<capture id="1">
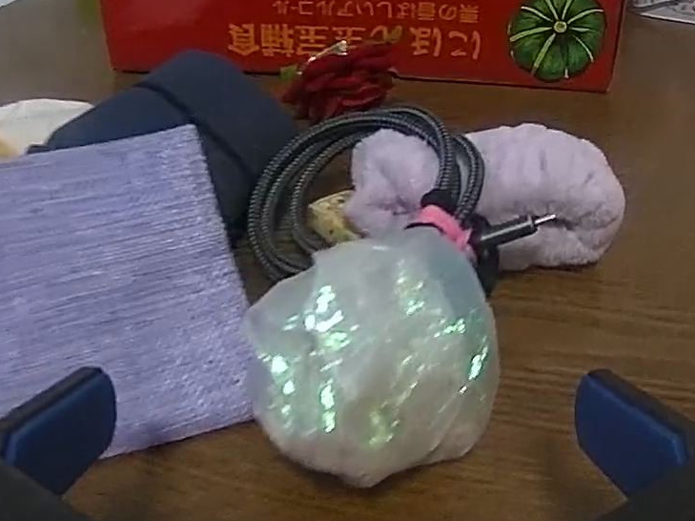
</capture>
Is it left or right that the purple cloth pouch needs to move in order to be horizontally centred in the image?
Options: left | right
right
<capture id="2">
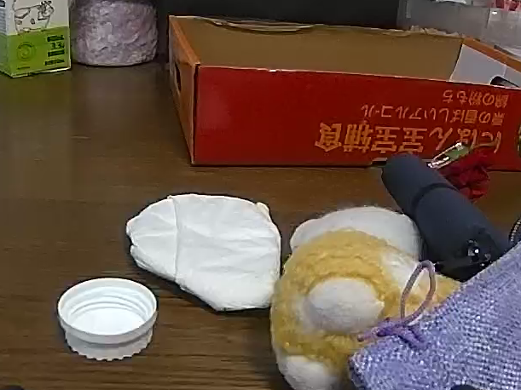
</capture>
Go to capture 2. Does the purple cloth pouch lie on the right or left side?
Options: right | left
right
